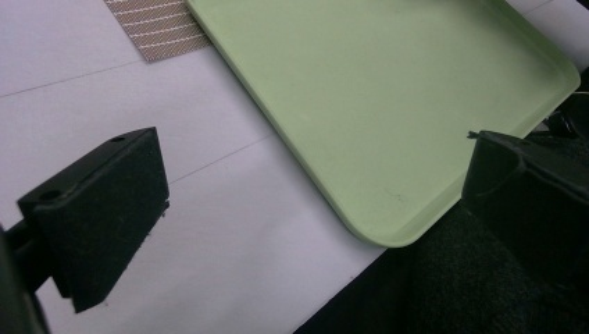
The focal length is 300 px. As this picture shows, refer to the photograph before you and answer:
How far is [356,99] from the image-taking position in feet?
0.799

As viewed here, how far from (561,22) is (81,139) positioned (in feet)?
1.970

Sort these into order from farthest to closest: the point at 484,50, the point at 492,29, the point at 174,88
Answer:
the point at 492,29
the point at 484,50
the point at 174,88

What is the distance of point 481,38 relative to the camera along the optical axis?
13.42 inches

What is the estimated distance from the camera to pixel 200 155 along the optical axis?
0.615ft

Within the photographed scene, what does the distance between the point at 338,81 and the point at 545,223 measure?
0.666ft

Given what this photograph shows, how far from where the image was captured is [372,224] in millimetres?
196

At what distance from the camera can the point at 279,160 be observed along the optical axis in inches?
7.98

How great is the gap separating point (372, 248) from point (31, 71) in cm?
23.6

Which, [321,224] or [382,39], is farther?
[382,39]

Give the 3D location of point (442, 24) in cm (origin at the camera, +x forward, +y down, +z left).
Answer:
(33.1, -15.7, -16.6)

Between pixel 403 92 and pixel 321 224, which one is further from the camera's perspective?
pixel 403 92

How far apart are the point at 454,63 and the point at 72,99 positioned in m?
0.329

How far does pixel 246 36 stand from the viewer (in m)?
0.241

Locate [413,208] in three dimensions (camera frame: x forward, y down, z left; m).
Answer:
(0.211, 0.029, -0.085)

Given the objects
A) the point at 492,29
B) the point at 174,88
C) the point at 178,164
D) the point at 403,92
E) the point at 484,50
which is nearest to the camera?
the point at 178,164

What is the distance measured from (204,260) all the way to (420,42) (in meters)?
0.288

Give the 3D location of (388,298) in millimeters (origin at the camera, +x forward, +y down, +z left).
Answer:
(228, 100, -72)

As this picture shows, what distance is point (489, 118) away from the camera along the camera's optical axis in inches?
11.06

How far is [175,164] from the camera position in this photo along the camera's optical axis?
0.590 ft

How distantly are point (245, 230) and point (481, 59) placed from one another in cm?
31.3

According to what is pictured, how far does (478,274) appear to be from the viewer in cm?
22.0

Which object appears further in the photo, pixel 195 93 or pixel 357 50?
pixel 357 50
